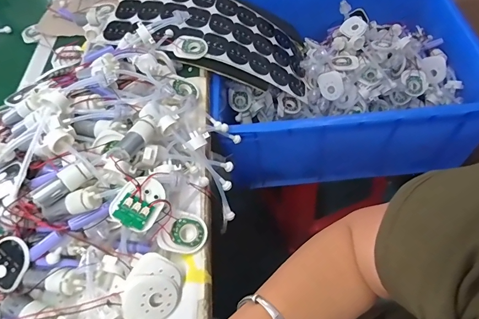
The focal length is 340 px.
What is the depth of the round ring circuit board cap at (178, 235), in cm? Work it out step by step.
Edges: (156, 235), (208, 235)
Physical span ~ 6.5 cm
Span in pixels = 208 - 156 = 52 px
Depth = focal length * physical span / span in pixels = 340 * 6.5 / 52 = 42.5 cm
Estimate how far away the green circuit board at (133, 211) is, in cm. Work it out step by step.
Edges: (118, 204), (147, 220)
Physical span ~ 3.8 cm
Span in pixels = sqrt((147 - 118)**2 + (220 - 204)**2) = 33 px
Depth = focal length * physical span / span in pixels = 340 * 3.8 / 33 = 39.2 cm
